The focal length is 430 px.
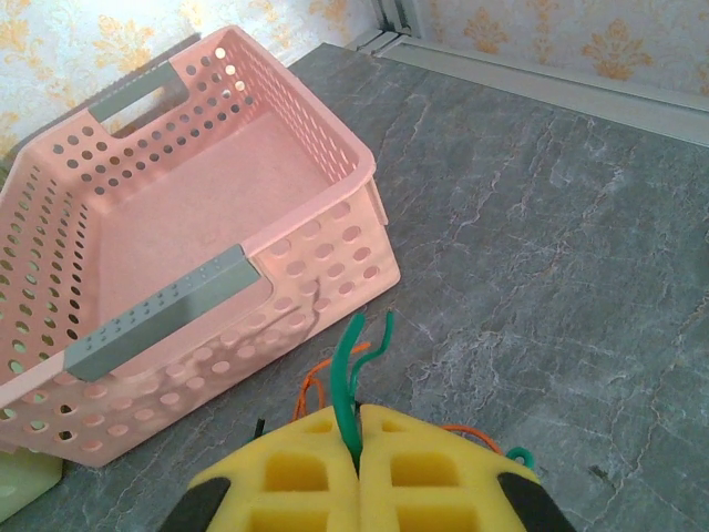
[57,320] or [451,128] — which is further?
[451,128]

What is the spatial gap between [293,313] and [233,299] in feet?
0.10

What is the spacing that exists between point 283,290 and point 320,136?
9.6cm

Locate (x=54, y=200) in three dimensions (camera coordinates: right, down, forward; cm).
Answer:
(-25.0, -5.1, 35.3)

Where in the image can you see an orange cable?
[310,377]

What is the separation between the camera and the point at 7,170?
1.277ft

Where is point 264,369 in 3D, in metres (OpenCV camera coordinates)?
(-0.051, 0.058, 0.234)

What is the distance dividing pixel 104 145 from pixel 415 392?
36.0 cm

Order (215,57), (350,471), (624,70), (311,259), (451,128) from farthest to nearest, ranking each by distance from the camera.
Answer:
(215,57), (624,70), (451,128), (311,259), (350,471)

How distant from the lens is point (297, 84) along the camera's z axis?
0.810 ft

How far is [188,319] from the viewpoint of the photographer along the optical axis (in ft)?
0.56

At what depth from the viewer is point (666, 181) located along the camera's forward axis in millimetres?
221

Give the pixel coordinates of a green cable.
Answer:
(342,385)

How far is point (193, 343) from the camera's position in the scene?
201 mm

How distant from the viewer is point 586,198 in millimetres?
231

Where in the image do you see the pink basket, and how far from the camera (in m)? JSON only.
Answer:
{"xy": [366, 206], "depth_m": 0.188}

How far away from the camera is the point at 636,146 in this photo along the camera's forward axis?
242 mm

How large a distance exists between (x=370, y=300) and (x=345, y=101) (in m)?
0.23

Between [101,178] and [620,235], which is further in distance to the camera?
[101,178]

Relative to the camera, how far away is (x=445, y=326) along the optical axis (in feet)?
0.70
